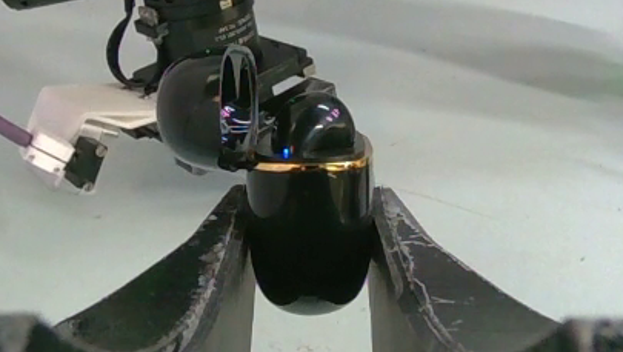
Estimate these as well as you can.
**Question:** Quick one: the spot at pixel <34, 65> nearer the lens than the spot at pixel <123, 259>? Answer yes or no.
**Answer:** No

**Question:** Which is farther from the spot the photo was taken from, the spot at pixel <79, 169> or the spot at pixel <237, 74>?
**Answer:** The spot at pixel <79, 169> is further.

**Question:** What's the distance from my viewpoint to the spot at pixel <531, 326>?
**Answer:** I'd estimate 7.5 cm.

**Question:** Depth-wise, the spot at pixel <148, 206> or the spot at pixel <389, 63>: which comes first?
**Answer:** It looks like the spot at pixel <148, 206> is nearer.

